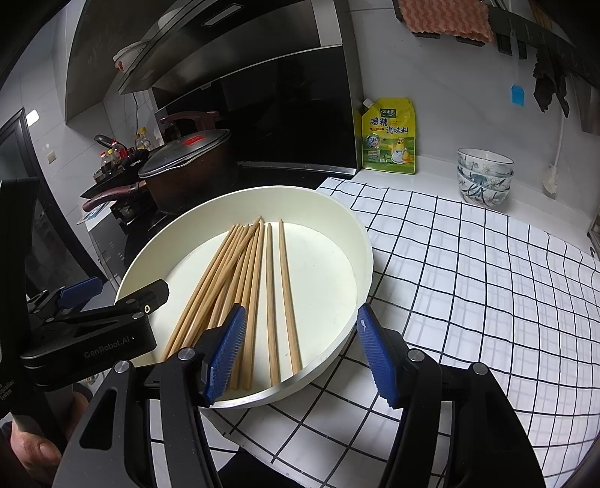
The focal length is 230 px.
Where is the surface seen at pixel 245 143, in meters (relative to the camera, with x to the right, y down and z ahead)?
(-0.164, -0.332, 0.609)

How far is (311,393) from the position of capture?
0.184 meters

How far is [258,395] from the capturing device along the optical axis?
0.119 meters

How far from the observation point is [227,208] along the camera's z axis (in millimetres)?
334

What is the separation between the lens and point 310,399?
0.180m

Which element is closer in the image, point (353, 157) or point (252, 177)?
point (353, 157)

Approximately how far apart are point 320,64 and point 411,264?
42.4 centimetres

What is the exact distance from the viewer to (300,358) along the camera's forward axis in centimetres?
19.2

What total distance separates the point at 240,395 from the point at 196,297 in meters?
0.135

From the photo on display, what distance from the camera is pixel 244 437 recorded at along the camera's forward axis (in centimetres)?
15.4

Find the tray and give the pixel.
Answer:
[359,262]

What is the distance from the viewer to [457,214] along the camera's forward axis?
315 mm

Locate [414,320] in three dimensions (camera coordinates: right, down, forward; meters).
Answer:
(0.122, 0.069, 0.220)

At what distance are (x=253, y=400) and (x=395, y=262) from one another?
9.40 inches

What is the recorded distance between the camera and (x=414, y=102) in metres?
0.373

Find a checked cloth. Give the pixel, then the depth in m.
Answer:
(487, 285), 0.225 m

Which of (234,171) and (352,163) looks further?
(352,163)

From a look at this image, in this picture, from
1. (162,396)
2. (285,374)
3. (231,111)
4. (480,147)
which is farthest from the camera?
(231,111)

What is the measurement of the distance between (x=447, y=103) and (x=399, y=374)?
1.714 feet
